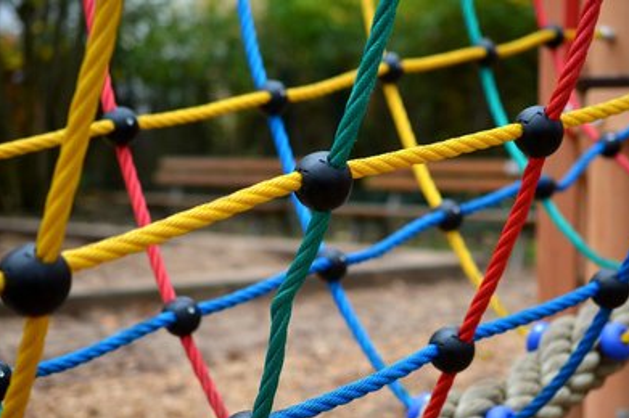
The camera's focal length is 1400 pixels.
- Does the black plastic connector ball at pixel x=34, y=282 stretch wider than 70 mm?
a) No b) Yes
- a)
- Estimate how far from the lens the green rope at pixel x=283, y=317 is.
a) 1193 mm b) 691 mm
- a)
